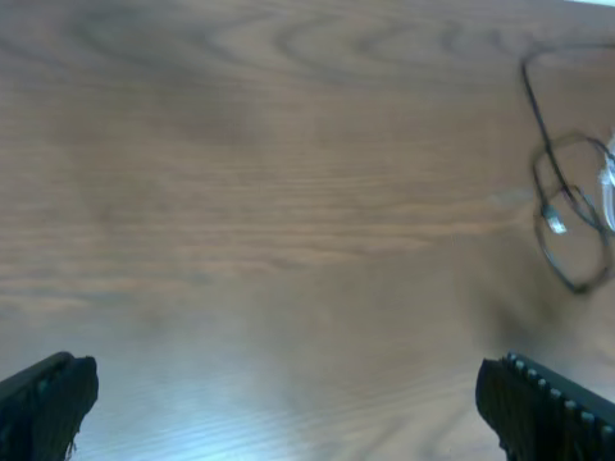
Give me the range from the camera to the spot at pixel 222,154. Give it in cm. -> 41.5 cm
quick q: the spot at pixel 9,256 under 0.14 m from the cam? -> no
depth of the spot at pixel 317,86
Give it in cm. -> 47.2 cm
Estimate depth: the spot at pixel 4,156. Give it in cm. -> 33.7 cm
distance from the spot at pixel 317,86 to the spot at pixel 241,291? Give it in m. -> 0.245 m
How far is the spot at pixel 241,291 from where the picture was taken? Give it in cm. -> 40.2 cm
